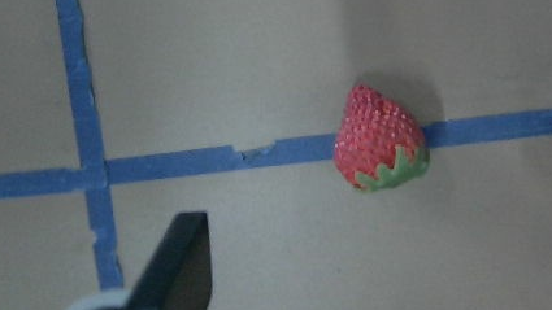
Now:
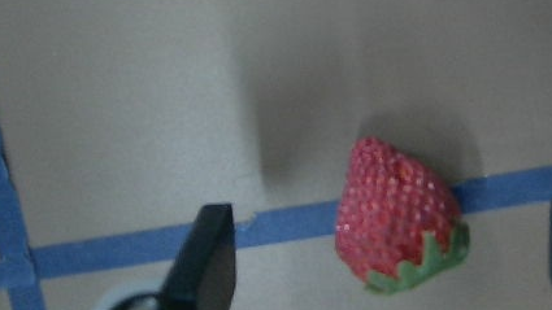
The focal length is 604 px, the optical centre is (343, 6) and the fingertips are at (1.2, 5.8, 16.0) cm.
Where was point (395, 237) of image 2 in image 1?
[376, 148]
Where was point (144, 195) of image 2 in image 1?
[194, 123]
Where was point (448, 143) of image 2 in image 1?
[420, 94]
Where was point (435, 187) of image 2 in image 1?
[406, 117]
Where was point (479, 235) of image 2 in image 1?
[440, 163]
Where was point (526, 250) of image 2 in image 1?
[474, 178]
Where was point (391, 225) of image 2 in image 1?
[374, 140]
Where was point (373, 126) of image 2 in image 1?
[365, 78]
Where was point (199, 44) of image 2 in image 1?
[242, 12]
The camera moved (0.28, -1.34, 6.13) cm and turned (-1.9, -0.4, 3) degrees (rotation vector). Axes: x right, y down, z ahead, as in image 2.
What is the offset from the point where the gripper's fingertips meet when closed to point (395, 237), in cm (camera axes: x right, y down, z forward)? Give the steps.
In image 1: (376, 148)
Lens distortion: small
Without the rotation = (376, 148) rotated by (1.9, 0.4, -3) degrees = (387, 125)
Parallax in y = 125 - 237 = -112 px
Pixels from centre = 125 - 6 = 119 px
Depth = (focal length * move down - pixels from centre * move ahead) / parallax = (604 * (-1.34) - 119 * 6.13) / (-112) = (-809.36 - 729.47) / (-112) = -1538.83 / (-112) = 13.7 cm
Right of the camera = (x - centre x) * depth / focal length = (395 - 343) * 13.7 / 604 = 1.2 cm
Down from the camera = (y - centre y) * depth / focal length = (237 - 6) * 13.7 / 604 = 5.2 cm
Offset = (right, down, depth) - fingertips = (1.2, 5.2, 13.7) - (1.2, 5.8, 16.0) = (0.0, -0.6, -2.3) cm
Between the fingers? yes
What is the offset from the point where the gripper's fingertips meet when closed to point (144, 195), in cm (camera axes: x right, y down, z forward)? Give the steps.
In image 1: (194, 123)
Lens distortion: small
Without the rotation = (194, 123) rotated by (1.9, 0.4, -3) degrees = (205, 110)
Parallax in y = 110 - 195 = -85 px
Pixels from centre = 110 - 6 = 104 px
Depth = (focal length * move down - pixels from centre * move ahead) / parallax = (604 * (-1.34) - 104 * 6.13) / (-85) = (-809.36 - 637.52) / (-85) = -1446.88 / (-85) = 17.0 cm
Right of the camera = (x - centre x) * depth / focal length = (144 - 343) * 17.0 / 604 = -5.6 cm
Down from the camera = (y - centre y) * depth / focal length = (195 - 6) * 17.0 / 604 = 5.3 cm
Offset = (right, down, depth) - fingertips = (-5.6, 5.3, 17.0) - (1.2, 5.8, 16.0) = (-6.8, -0.5, 1.0) cm
Between the fingers? no
